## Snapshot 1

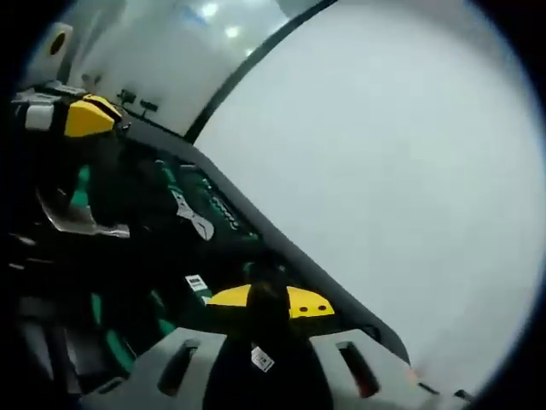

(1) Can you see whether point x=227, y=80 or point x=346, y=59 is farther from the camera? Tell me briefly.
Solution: Point x=227, y=80 is more distant.
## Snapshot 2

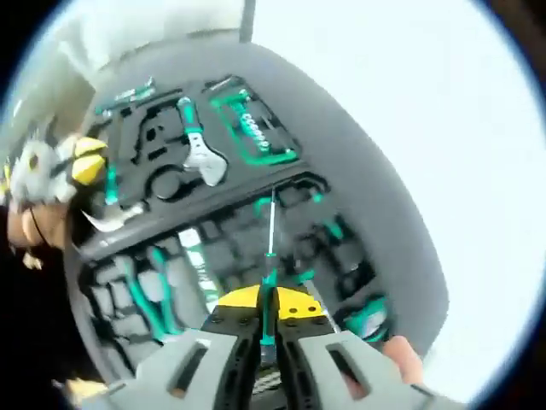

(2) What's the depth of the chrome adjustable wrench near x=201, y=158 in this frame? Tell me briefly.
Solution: It's about 21.5 cm away.
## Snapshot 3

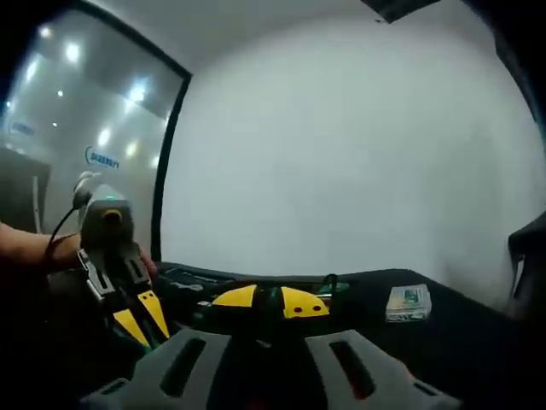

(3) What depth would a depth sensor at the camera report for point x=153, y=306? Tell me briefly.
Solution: Approximately 13.3 cm.
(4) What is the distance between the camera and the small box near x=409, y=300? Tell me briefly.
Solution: It's roughly 18.3 cm from the lens.
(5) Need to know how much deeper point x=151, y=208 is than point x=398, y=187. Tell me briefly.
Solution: Point x=151, y=208 is 43.9 cm farther back.
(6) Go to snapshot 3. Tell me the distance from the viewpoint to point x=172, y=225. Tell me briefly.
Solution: Roughly 92.2 cm.
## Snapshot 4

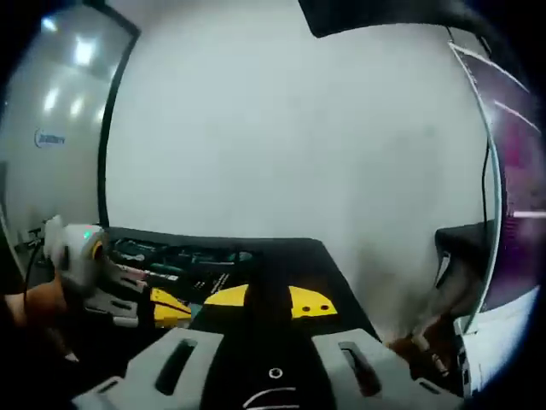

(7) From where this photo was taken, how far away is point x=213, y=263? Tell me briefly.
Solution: The depth is 40.0 cm.
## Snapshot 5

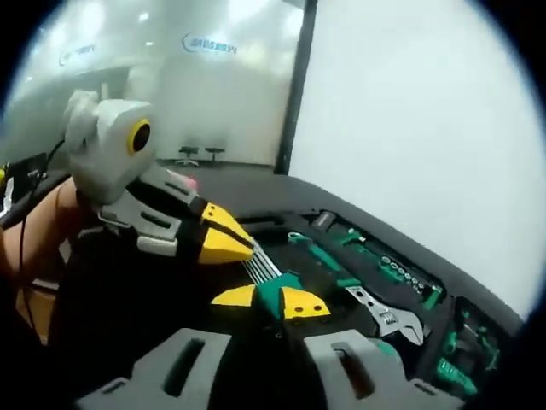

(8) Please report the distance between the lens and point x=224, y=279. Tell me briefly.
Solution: Close to 13.8 cm.
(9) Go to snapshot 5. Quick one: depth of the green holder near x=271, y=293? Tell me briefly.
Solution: I'd estimate 12.6 cm.
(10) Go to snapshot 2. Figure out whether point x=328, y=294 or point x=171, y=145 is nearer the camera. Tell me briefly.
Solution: Point x=328, y=294 sits closer.
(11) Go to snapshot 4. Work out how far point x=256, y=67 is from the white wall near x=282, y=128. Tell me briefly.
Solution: Looks like 32.6 cm.
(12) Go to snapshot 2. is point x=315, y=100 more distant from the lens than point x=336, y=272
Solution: Yes.
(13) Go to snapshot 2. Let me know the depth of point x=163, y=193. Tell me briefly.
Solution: That's 18.7 cm.
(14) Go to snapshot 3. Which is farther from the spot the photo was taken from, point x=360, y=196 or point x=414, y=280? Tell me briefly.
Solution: It would be point x=360, y=196.
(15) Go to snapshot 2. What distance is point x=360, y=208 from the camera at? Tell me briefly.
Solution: 24.4 cm or so.
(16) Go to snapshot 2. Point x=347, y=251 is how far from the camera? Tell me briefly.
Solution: Approximately 20.6 cm.
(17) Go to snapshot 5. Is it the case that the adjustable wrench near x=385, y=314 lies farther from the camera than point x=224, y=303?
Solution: Yes.
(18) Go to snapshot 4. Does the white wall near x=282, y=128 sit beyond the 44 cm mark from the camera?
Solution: Yes.
